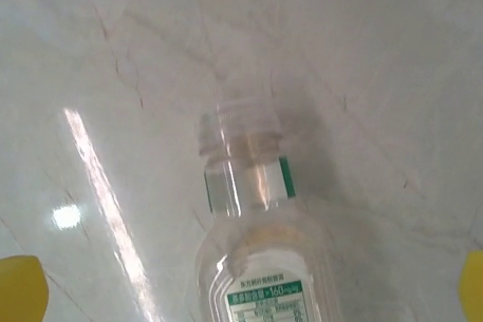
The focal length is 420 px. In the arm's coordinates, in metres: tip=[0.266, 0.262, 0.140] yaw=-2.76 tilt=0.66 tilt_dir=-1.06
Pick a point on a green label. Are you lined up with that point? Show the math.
Green label: pixel (265, 287)
Where the gripper would land, going straight down: (270, 242)
Gap right in the picture ≈ -0.002 m
Gap up in the picture ≈ -0.014 m
Picture right, in the arm's axes = (cos(yaw), sin(yaw)) = (cos(-2.76), sin(-2.76)) = (-0.928, -0.372)
Picture up, in the arm's axes = (-sin(yaw), cos(yaw)) = (0.372, -0.928)
Move = gap right × picture right + gap up × picture up = -0.002 × (-0.928, -0.372) + (-0.014) × (0.372, -0.928) = (-0.003, 0.014) m
Target = tip + move = (0.266, 0.262) + (-0.003, 0.014) = (0.263, 0.276) m
Distance to move = √((-0.003)² + 0.014²) = 0.014 m
Lined up (within 0.02 m)? 0.014 < 0.02, so yes
